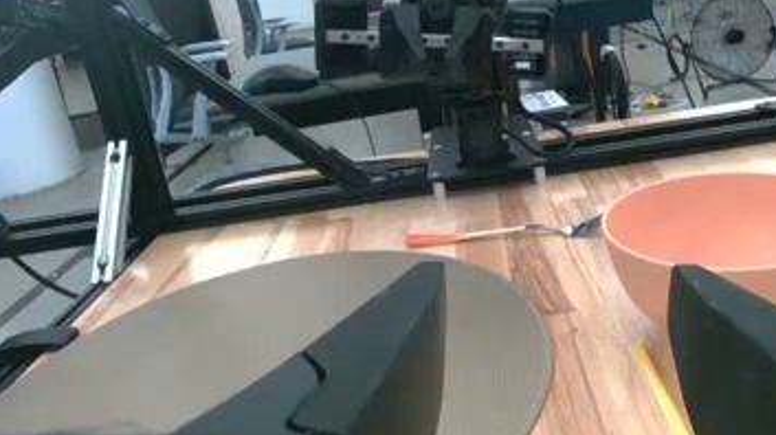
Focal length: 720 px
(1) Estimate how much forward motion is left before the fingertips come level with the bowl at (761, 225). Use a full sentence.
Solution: Only counting the approach direction, the bowl at (761, 225) is forward of the fingertip plane by 13.5 inches.
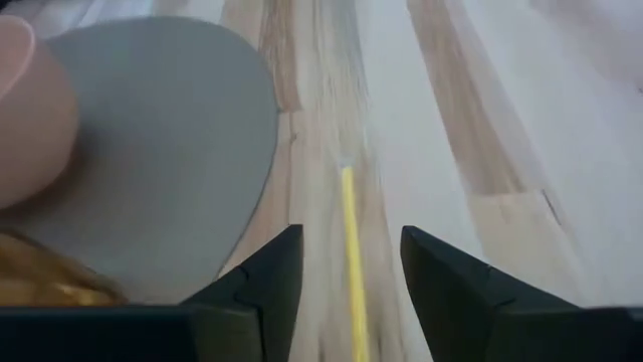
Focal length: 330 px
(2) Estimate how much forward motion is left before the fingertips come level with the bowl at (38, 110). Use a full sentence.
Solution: Only counting the approach direction, the bowl at (38, 110) is forward of the fingertip plane by 3.8 inches.
